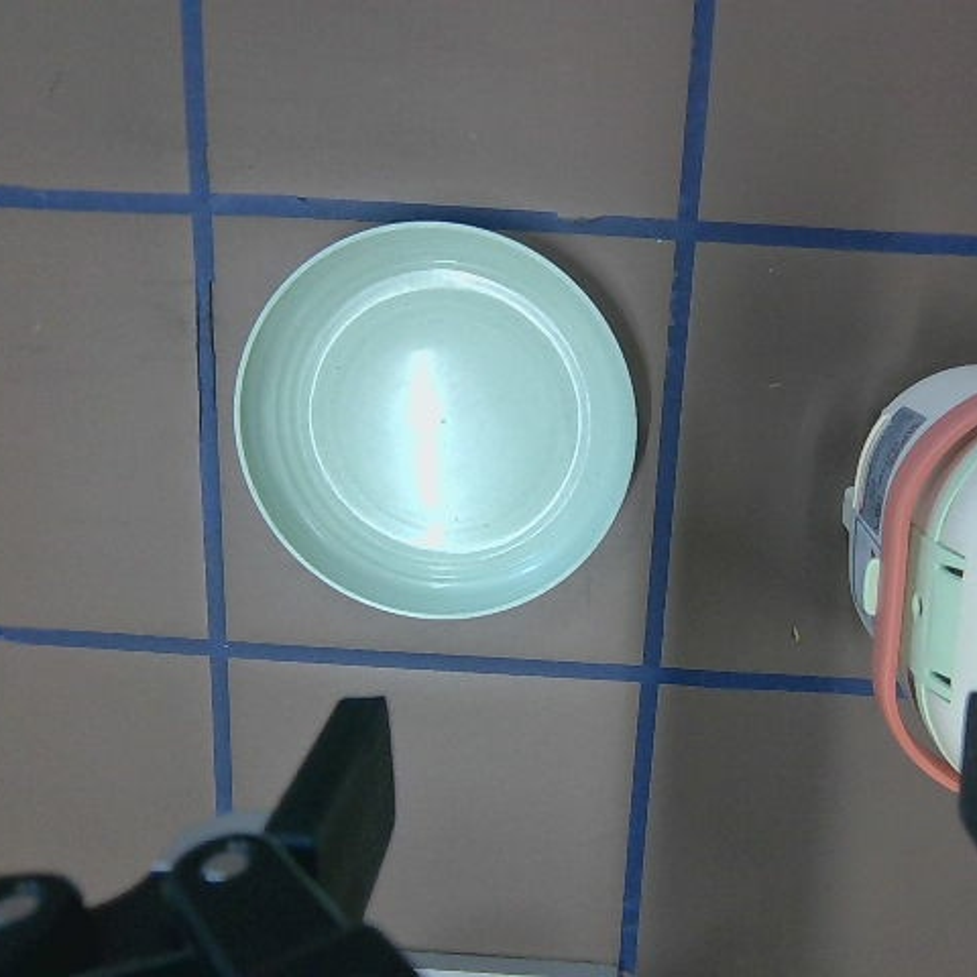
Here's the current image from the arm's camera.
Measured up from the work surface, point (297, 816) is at 15.1 inches.
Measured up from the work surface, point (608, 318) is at 0.0 inches.
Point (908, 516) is 5.4 inches above the work surface.
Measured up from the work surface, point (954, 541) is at 6.4 inches.
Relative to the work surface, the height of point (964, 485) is 6.2 inches.
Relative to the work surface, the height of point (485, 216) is 0.0 inches.
